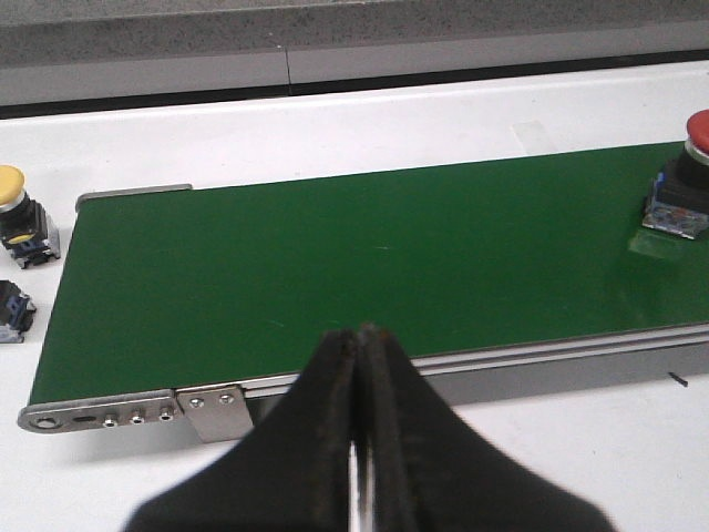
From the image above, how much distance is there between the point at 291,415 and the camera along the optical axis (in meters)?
0.07

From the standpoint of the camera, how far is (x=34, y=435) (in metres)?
0.34

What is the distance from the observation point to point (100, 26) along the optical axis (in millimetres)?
476

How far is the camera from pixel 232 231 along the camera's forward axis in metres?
0.36

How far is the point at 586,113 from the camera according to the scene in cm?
54.2

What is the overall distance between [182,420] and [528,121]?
40.9 centimetres

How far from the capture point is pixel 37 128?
528 millimetres

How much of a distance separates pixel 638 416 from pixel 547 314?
10.2cm

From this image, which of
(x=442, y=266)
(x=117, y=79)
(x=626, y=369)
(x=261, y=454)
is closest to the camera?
(x=261, y=454)

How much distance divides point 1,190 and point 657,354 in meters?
0.46

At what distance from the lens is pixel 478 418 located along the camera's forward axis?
347 mm

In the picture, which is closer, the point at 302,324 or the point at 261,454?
the point at 261,454

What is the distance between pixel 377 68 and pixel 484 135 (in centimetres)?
13.2

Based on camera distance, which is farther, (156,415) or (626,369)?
(626,369)

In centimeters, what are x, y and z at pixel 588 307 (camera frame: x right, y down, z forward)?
(13.5, 3.8, 31.6)

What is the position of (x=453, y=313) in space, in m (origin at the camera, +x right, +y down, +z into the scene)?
(0.057, 0.041, 0.314)

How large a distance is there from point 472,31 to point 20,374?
0.47 m

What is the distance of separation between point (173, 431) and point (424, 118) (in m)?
0.36

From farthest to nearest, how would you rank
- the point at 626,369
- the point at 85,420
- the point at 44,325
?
the point at 44,325 > the point at 626,369 > the point at 85,420

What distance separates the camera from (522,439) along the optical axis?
0.34 m

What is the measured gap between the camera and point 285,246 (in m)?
0.35

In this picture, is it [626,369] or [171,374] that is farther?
[626,369]

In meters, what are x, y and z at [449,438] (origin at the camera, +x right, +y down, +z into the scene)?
(0.012, 0.024, 0.068)
